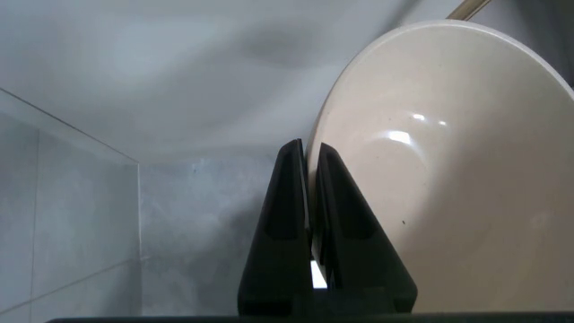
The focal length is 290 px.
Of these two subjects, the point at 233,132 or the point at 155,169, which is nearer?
the point at 233,132

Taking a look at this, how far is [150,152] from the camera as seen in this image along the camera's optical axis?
1.867 feet

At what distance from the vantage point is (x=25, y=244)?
330 mm

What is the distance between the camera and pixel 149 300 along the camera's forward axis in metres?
0.697

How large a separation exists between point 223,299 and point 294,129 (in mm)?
474

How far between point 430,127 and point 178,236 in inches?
26.63

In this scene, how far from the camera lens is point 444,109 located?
7.26 inches

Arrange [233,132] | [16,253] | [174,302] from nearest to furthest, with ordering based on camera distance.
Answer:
1. [16,253]
2. [233,132]
3. [174,302]

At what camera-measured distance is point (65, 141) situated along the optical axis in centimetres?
41.6

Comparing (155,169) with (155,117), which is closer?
(155,117)

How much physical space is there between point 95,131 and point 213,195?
1.227ft

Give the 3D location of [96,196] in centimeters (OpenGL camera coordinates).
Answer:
(-32.6, -5.2, -50.1)

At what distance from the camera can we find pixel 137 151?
0.548m

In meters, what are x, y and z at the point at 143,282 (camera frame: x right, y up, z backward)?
(-0.342, -0.279, -0.697)

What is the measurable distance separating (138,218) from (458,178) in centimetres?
71.0

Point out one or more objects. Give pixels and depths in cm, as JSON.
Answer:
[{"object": "deep bowl", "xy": [449, 170], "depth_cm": 19.1}]

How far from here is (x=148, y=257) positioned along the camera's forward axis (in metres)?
0.705

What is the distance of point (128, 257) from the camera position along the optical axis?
2.067 ft
